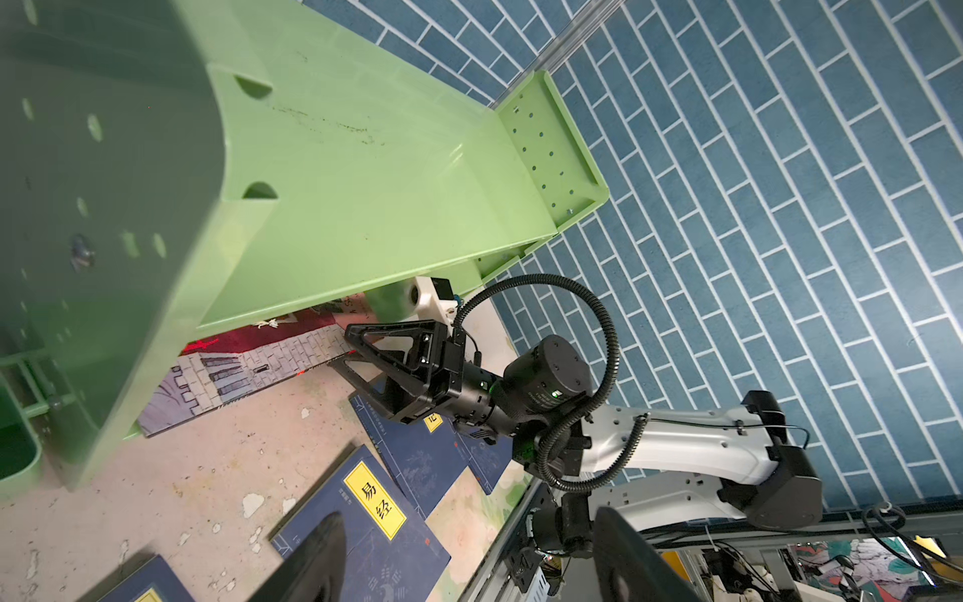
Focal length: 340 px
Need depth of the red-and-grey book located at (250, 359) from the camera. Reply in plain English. It's roughly 26.7 cm from the lens.
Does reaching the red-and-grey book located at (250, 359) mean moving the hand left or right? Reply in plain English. Confirmed: left.
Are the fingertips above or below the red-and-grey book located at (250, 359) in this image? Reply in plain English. In the image, the fingertips are below the red-and-grey book located at (250, 359).
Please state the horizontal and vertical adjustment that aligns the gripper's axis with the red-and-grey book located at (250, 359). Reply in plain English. It's 17.0 cm to the left and 5.2 cm down.
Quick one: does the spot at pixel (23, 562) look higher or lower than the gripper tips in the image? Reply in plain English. The spot at pixel (23, 562) is lower in the image.
